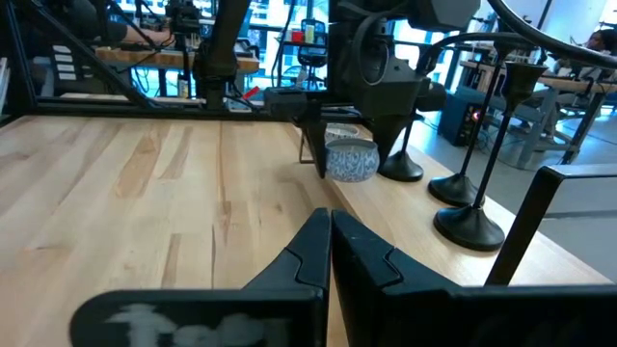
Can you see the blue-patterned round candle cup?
yep
